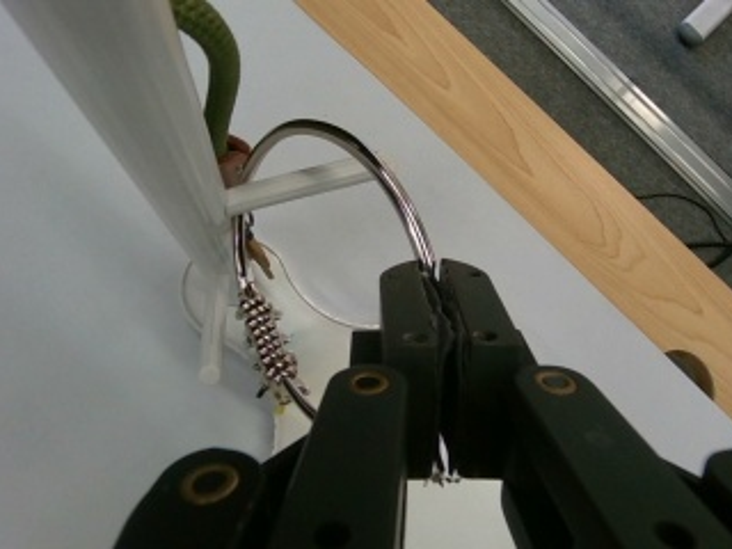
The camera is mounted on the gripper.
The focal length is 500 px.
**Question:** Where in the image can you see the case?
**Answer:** Not visible.

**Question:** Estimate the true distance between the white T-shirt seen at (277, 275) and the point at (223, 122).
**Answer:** Can't see any white T-shirt.

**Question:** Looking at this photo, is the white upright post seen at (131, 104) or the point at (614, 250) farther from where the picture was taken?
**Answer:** The point at (614, 250).

